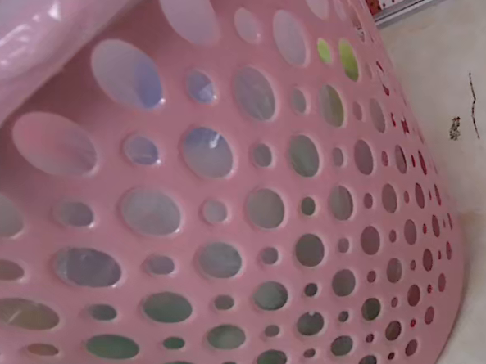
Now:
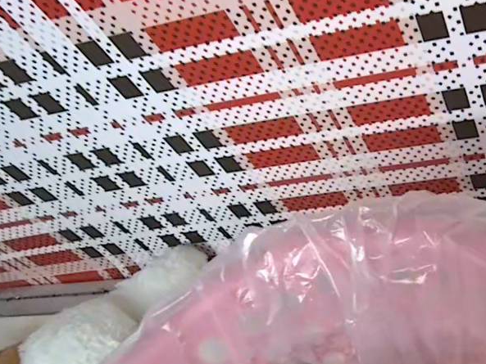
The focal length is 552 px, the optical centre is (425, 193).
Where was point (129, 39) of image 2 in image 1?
out of view
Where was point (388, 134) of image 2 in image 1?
out of view
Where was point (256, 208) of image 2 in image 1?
hidden
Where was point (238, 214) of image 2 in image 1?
hidden
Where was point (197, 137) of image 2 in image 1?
out of view
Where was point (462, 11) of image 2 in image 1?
out of view
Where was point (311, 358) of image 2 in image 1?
out of view
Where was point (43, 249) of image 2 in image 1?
out of view
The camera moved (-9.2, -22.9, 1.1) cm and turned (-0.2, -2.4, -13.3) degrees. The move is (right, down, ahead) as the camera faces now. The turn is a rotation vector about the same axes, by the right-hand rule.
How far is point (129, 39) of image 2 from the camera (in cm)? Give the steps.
Match in image 1: out of view, so can't triangulate
Depth by eye ≈ 40.0 cm
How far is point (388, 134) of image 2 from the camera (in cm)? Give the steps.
Match in image 1: out of view, so can't triangulate
Depth by eye ≈ 45.3 cm
